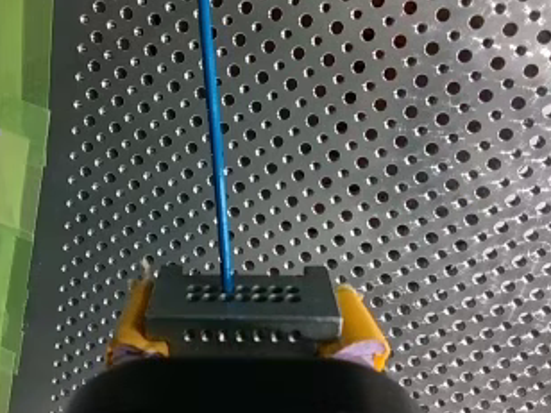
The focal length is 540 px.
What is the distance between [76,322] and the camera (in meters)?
0.464

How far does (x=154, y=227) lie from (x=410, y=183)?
0.193 m

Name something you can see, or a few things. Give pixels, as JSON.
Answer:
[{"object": "blue cable", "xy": [217, 154]}, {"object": "black connector", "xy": [244, 306]}]

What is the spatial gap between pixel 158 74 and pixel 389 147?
0.547 ft

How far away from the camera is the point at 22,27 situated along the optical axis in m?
0.379

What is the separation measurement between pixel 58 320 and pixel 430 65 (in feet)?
1.189

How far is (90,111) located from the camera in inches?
15.45

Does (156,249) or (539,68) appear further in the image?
(156,249)

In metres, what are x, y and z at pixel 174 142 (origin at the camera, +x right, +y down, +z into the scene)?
(-0.074, -0.047, 0.390)

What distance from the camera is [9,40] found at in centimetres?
38.4

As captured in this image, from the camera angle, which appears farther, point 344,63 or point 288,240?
point 288,240

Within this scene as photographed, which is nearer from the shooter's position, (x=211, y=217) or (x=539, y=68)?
(x=539, y=68)

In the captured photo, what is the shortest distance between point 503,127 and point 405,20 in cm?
9.2

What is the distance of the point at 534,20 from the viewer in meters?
0.333

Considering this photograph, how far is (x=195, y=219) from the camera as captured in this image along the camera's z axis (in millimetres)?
408

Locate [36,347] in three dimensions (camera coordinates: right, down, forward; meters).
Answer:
(-0.218, 0.129, 0.476)

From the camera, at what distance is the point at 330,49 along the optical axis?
354mm

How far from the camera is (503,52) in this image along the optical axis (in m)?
0.341
